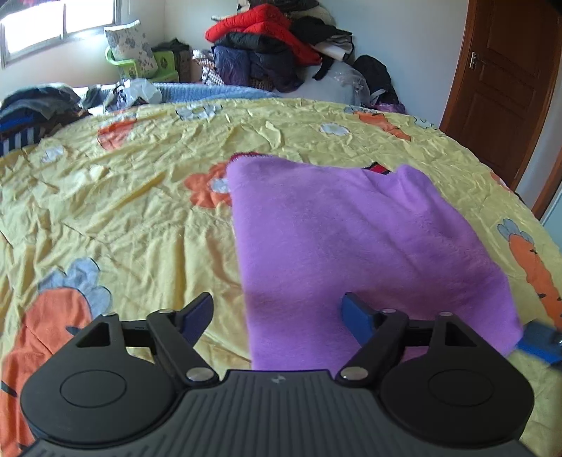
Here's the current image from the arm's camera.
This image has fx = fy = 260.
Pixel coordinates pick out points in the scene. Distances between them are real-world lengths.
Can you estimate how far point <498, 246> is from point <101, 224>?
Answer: 49.6 cm
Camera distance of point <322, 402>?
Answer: 5.0 cm
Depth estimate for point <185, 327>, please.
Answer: 9.9 cm
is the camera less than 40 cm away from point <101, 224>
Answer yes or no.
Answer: yes
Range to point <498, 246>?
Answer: 26.6 cm
